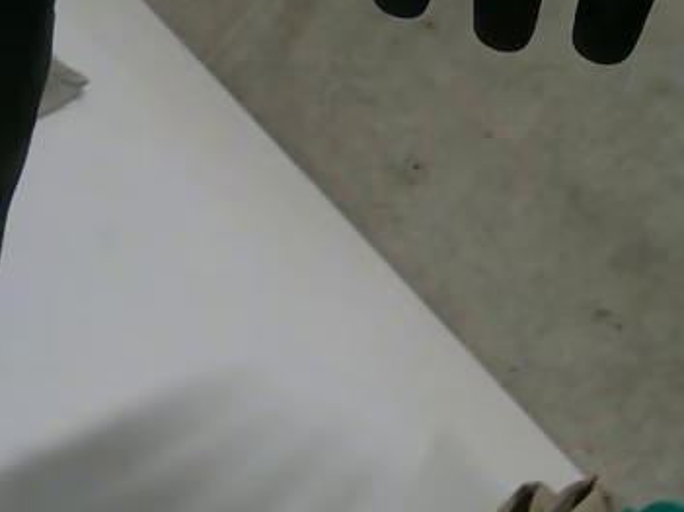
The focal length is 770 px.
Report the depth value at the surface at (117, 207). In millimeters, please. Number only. 404
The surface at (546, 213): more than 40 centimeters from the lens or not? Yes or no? Yes.
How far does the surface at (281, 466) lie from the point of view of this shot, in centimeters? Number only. 33.6
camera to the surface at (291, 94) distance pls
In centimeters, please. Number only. 71.2
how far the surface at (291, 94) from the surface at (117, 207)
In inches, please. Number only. 13.3
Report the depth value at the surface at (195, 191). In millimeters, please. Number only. 494
